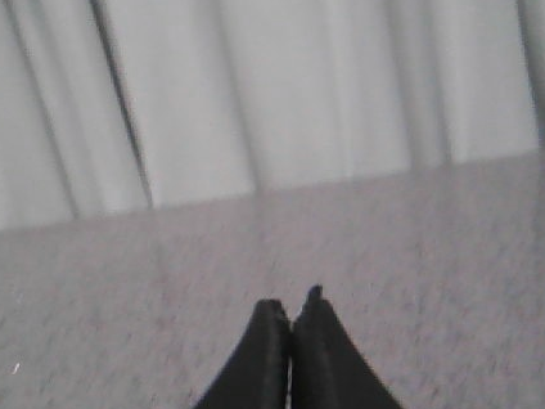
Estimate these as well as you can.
### Which object lies further away from the lens, the spot at <402, 279> or the spot at <214, 160>?
the spot at <214, 160>

### From this vantage point, how far off is the spot at <190, 88>?
57.5 cm

### Say the depth of the spot at <328, 122>.
60.9 cm

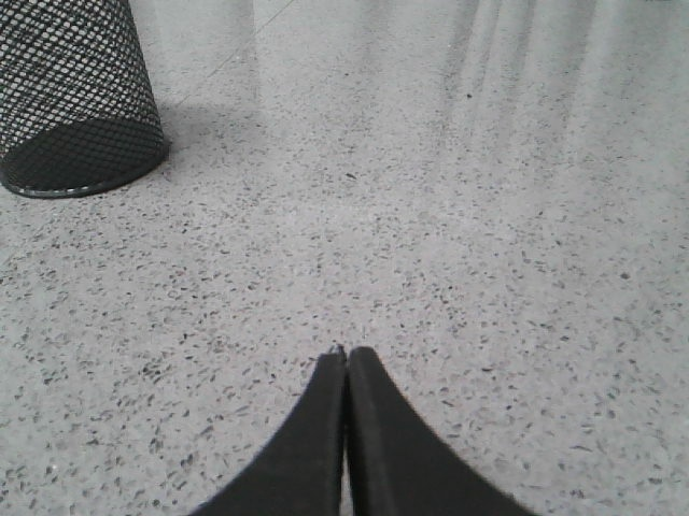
### Which object lies further away from the lens, the spot at <127, 89> or the spot at <13, 307>?
the spot at <127, 89>

### From this vantage point, how far off is the spot at <375, 45>?
42.1 cm

### Say the depth of the spot at <548, 302>.
18.7 cm

